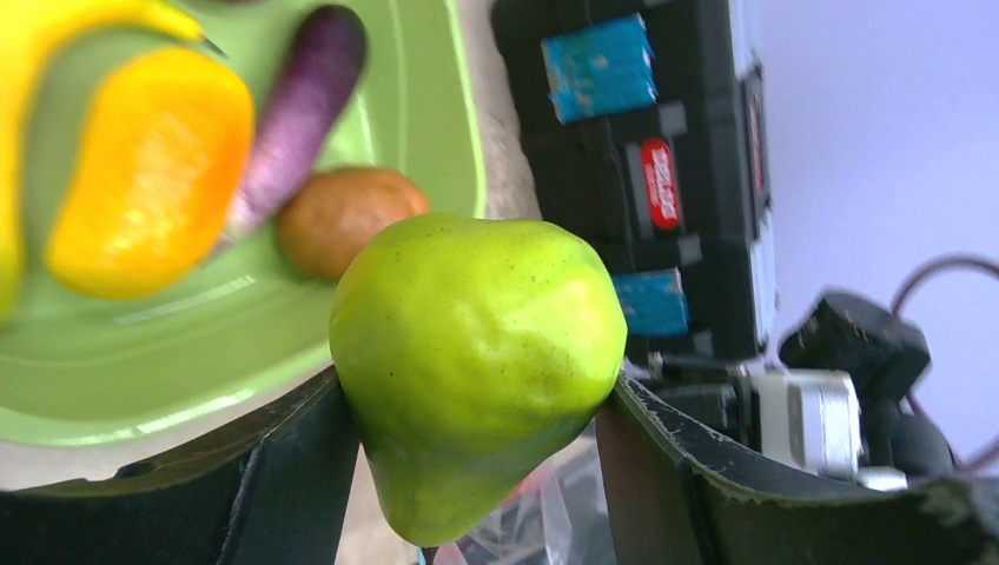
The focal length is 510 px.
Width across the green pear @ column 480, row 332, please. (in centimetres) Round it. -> Maybe 7 centimetres.
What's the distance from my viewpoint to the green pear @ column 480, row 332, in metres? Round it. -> 0.10 metres.
